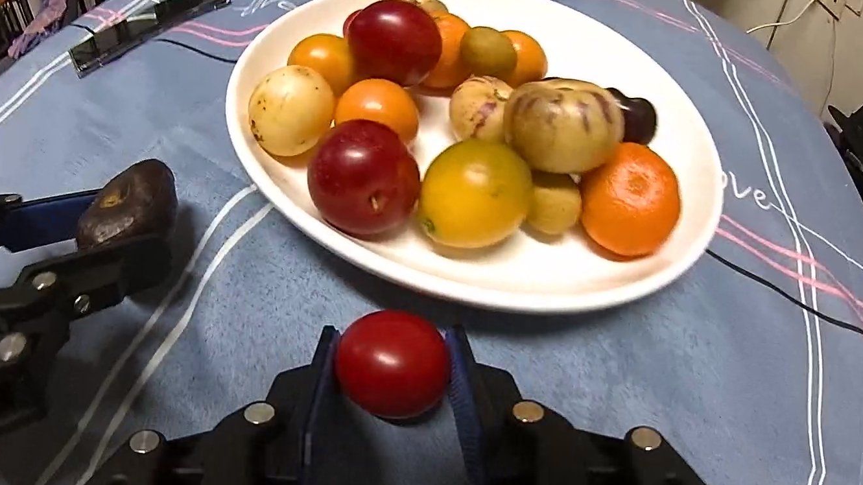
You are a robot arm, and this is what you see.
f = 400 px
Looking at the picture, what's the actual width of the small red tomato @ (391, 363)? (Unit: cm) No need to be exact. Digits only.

3

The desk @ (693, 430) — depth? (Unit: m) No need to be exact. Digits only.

0.11

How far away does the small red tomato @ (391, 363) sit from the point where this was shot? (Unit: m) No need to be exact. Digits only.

0.10

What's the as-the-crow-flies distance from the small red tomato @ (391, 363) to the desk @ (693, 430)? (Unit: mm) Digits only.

122

